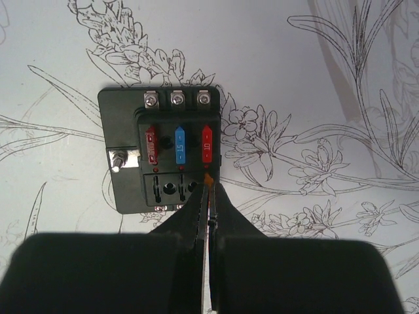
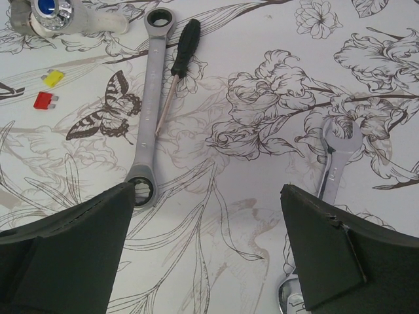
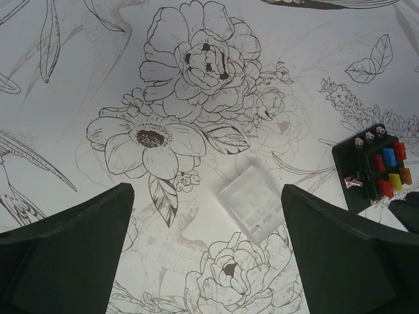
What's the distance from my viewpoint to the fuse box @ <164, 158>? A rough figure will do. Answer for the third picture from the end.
The depth is 15 centimeters.
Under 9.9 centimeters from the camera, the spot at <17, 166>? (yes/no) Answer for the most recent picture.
No
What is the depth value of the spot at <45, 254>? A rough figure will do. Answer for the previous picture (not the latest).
7 centimeters.
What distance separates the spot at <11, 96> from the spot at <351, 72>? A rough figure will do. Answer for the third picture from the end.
roughly 21 centimeters
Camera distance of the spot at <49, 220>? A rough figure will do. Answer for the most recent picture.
9 centimeters.
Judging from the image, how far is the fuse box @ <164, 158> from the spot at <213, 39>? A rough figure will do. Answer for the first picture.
Close to 7 centimeters.
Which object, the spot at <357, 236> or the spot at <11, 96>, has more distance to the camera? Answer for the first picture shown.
That would be the spot at <357, 236>.
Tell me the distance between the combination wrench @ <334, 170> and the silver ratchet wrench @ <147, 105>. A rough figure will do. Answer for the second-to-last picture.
Straight line: 19 centimeters.
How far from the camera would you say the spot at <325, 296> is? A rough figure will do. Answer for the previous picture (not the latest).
Looks like 9 centimeters.
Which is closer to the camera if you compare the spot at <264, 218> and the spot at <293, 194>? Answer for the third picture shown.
Going with the spot at <293, 194>.
